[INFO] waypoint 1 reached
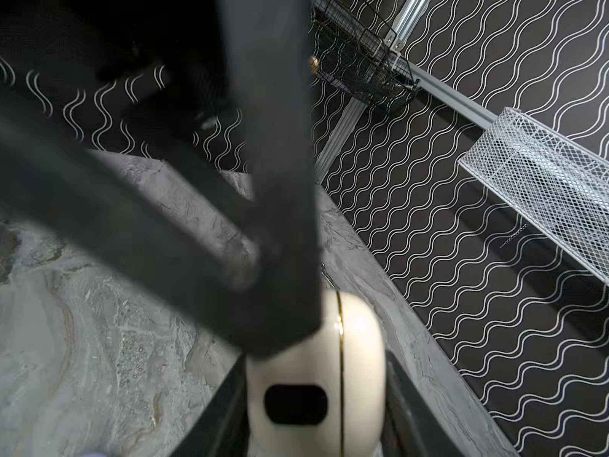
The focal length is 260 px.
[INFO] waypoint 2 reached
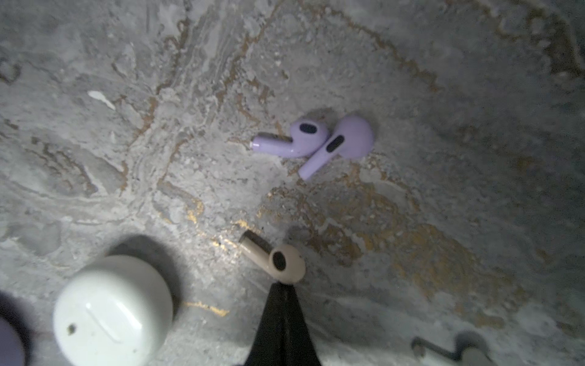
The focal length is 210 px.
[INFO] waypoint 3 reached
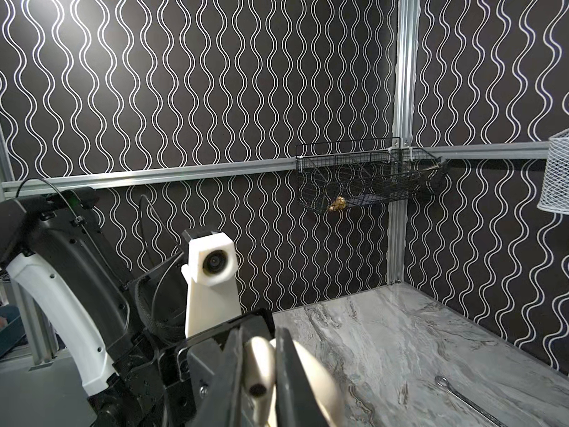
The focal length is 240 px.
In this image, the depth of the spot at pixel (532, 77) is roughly 528 millimeters.
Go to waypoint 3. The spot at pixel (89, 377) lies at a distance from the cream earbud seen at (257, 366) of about 339 millimeters.
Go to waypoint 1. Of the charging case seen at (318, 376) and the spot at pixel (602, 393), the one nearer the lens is the charging case seen at (318, 376).
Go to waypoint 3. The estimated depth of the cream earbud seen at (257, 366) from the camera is 74 millimeters.
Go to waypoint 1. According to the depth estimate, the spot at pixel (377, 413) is 71 millimeters from the camera.
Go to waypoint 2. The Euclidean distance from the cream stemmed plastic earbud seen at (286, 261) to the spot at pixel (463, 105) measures 95 millimeters.
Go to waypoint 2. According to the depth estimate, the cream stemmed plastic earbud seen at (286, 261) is 87 millimeters from the camera.
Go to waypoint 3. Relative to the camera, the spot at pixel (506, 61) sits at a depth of 559 millimeters.
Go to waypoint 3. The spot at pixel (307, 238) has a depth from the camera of 748 millimeters.
